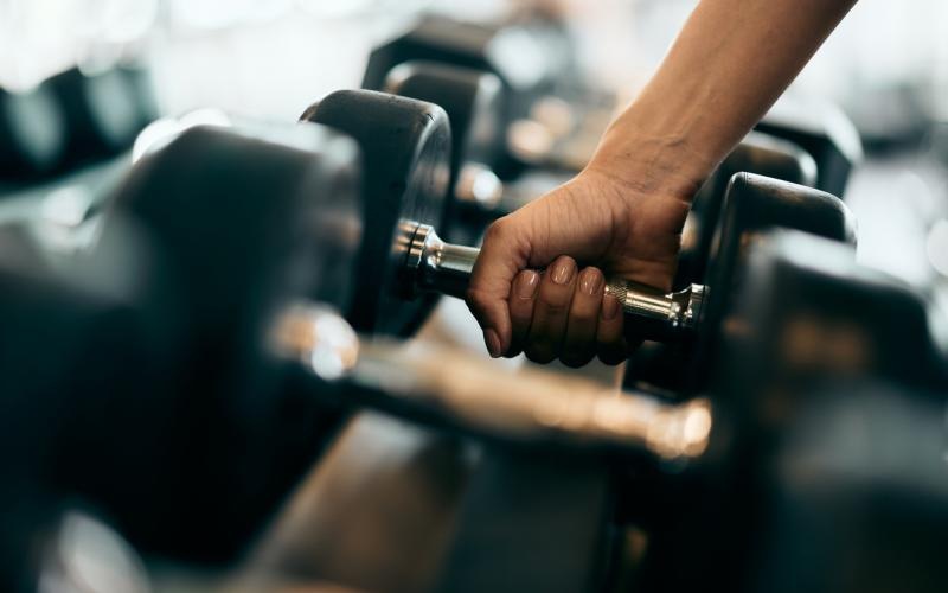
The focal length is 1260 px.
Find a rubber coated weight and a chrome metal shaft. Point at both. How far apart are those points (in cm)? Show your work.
Rubber coated weight: pixel (226, 310), depth ~ 42.7 cm
Chrome metal shaft: pixel (460, 265), depth ~ 58.0 cm
Difference in the image plane ~ 8.0 cm
Depth difference = 58.0 - 42.7 = 15.3 cm
Total distance = sqrt(difference in the image plane**2 + depth difference**2) = sqrt(8.0**2 + 15.3**2) = 17.3 cm
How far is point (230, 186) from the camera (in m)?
0.443
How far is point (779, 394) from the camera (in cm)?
39.9
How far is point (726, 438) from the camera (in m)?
0.403
